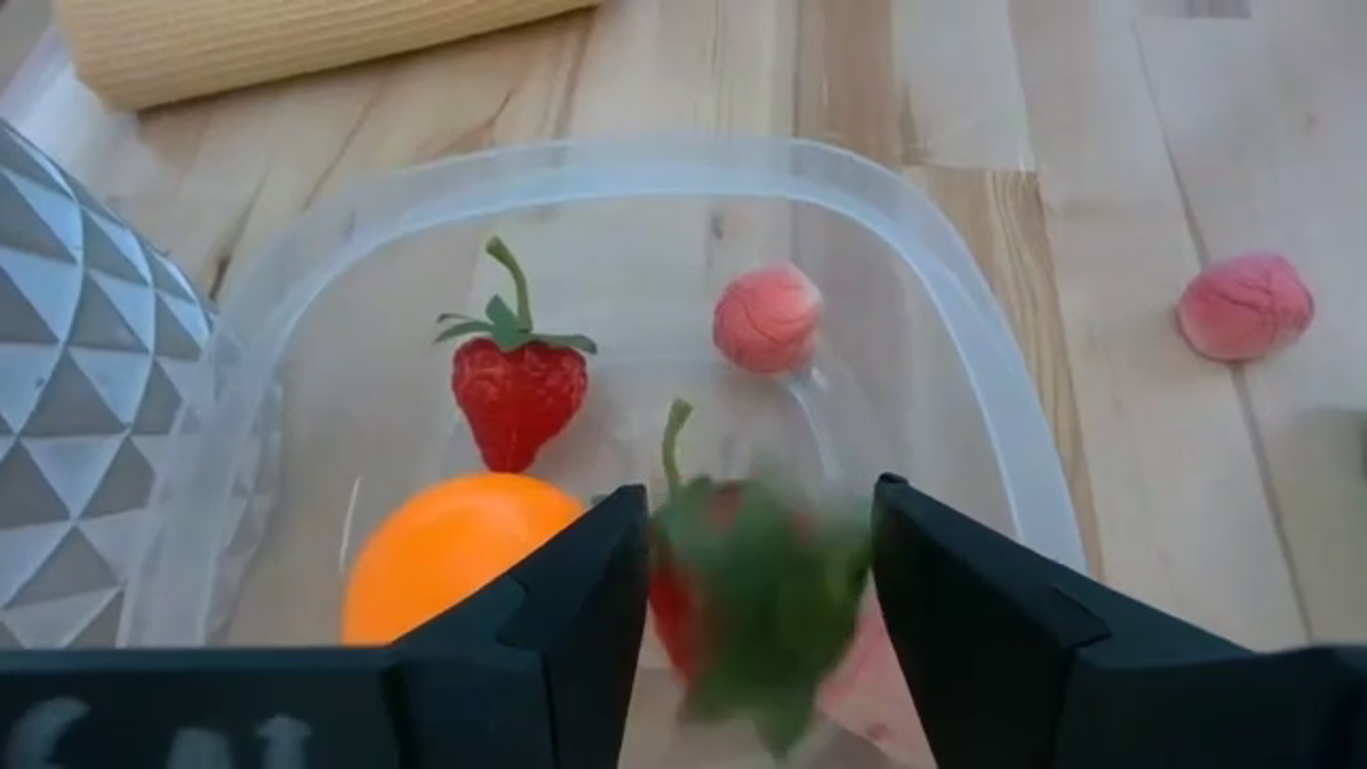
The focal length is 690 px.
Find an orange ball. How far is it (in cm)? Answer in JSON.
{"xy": [477, 522], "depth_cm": 12.4}
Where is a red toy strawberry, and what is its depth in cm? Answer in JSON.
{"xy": [520, 372], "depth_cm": 15.7}
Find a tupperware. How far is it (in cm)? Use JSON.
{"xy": [633, 221], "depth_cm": 21.9}
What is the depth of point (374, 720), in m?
0.036
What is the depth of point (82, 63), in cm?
22.8
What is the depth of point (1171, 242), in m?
0.210
